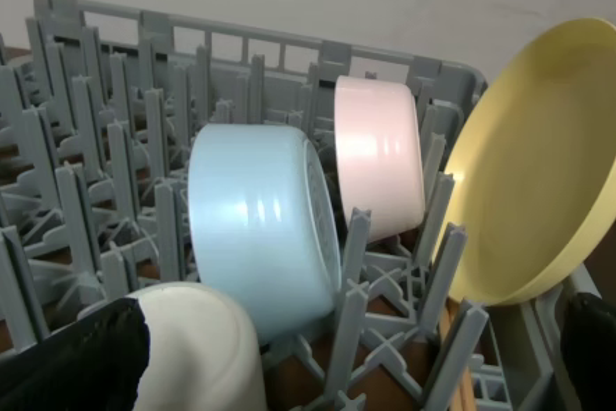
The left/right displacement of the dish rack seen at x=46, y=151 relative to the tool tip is 8.0 in to the left.
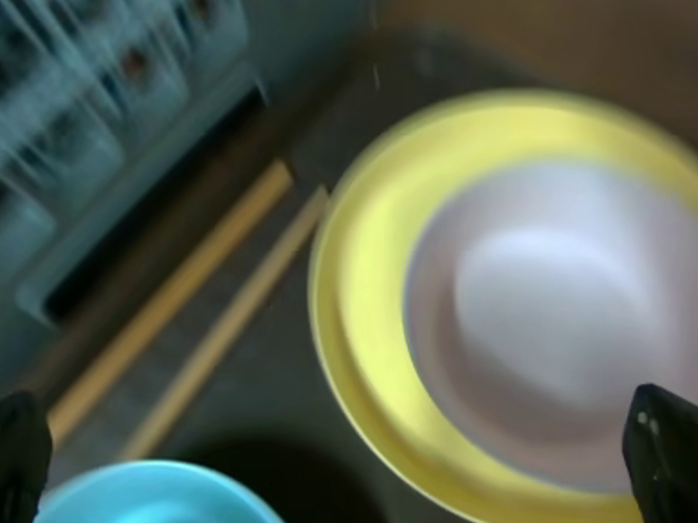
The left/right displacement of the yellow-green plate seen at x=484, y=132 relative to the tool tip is 2.9 in to the right.
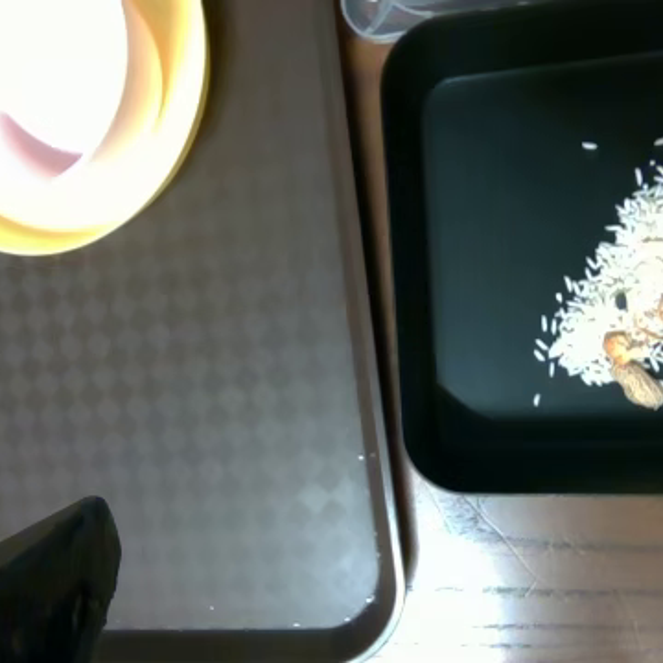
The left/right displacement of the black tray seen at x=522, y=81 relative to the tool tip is 2.1 in to the right.
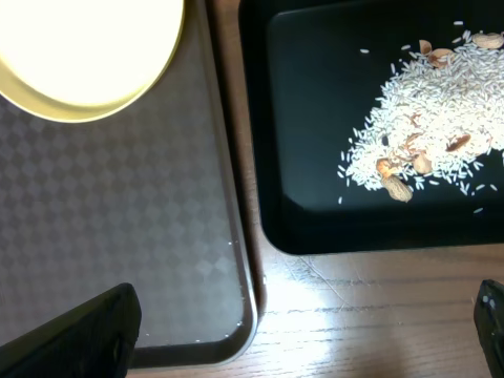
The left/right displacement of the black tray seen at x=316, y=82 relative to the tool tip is 0.4 in to the right.
